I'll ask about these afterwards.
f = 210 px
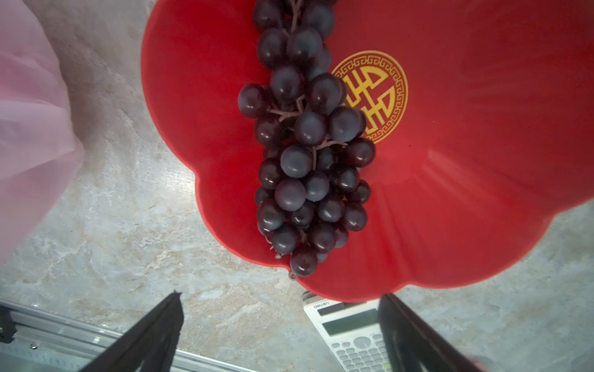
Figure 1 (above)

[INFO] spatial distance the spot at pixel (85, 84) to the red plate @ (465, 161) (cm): 29.0
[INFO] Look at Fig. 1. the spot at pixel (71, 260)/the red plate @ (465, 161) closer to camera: red plate @ (465, 161)
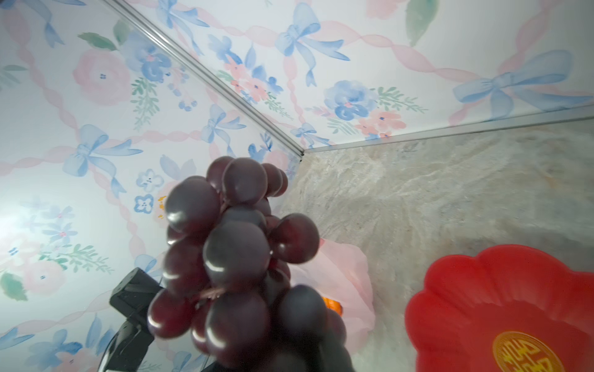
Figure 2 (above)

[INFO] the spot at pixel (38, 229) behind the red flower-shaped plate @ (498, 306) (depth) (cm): 25.1
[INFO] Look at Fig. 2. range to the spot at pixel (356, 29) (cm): 41.3
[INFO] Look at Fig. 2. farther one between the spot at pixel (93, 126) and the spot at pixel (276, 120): spot at pixel (276, 120)
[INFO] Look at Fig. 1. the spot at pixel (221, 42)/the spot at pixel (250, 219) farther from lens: spot at pixel (250, 219)
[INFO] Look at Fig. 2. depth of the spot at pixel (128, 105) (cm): 65.9
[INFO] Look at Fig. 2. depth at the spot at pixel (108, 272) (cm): 64.5
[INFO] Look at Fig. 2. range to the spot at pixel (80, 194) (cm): 59.9
